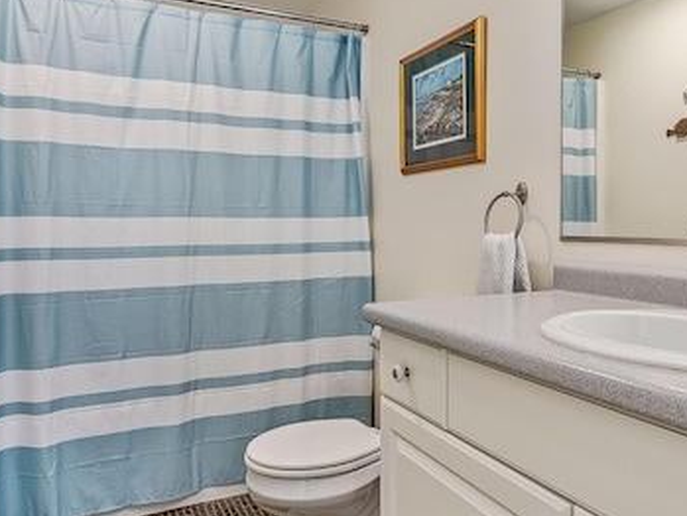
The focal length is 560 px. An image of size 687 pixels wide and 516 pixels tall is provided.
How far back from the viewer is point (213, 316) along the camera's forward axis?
2286mm

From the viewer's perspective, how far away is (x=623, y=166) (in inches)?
49.9

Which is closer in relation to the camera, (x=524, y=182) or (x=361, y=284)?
(x=524, y=182)

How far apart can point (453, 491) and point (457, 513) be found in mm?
35

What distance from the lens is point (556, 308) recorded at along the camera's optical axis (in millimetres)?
1167

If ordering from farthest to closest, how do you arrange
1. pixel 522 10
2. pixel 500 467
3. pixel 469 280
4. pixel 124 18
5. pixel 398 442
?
pixel 124 18, pixel 469 280, pixel 522 10, pixel 398 442, pixel 500 467

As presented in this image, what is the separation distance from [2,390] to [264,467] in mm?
966

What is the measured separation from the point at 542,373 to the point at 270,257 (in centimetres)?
168

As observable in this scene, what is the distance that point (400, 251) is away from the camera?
226 centimetres

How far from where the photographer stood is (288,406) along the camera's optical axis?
7.85ft

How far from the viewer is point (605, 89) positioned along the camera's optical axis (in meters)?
1.29

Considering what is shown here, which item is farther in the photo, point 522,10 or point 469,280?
point 469,280

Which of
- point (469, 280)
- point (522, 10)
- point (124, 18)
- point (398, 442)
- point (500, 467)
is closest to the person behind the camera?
point (500, 467)

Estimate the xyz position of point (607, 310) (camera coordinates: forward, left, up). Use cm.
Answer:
(108, -53, -10)

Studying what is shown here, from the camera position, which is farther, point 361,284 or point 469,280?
point 361,284

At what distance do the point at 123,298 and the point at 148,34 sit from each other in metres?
0.98

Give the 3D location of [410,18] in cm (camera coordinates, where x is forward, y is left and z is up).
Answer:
(210, -27, 93)

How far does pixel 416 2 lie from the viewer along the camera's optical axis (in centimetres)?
205

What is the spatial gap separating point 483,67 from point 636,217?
70 cm

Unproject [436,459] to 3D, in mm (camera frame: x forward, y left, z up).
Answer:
(1088, -183, -382)

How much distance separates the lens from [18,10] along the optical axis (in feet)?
6.59

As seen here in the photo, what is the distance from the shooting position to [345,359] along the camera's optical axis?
2459mm

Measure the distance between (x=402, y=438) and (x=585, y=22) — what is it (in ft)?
3.56
